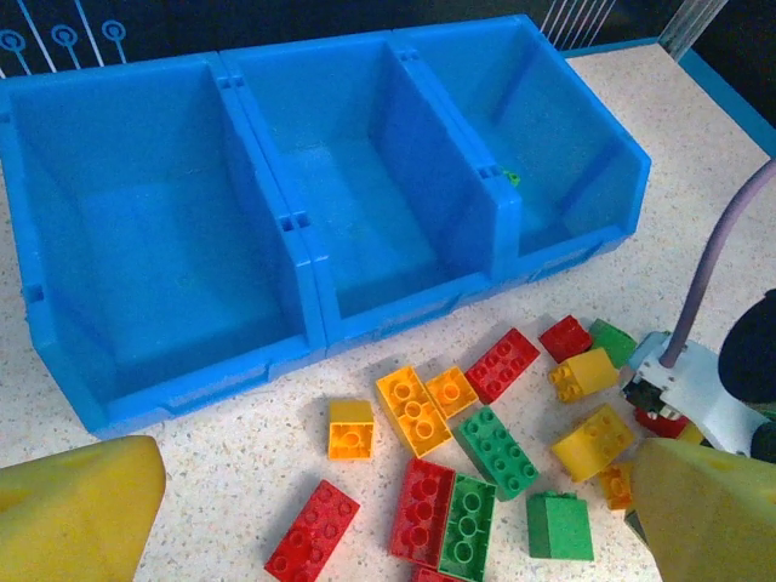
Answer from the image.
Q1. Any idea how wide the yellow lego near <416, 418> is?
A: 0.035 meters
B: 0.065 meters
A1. A

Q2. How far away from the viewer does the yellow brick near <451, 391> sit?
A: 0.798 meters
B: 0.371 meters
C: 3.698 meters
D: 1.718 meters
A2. B

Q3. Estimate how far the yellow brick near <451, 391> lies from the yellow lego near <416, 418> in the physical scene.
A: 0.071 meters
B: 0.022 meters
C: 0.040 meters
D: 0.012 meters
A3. C

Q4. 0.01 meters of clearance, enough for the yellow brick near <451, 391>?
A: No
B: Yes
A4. A

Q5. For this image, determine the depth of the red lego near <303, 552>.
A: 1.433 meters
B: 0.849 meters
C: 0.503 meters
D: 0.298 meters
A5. D

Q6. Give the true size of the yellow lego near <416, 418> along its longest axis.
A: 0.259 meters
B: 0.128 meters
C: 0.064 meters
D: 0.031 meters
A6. C

